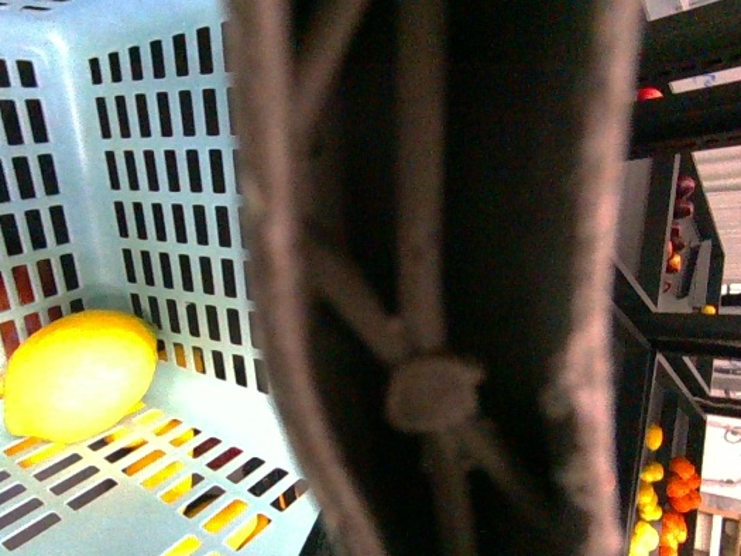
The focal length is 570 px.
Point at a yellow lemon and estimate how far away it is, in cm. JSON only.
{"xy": [78, 371], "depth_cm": 28.0}
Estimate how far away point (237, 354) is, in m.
0.30
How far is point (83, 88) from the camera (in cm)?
27.9
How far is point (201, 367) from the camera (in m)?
0.32
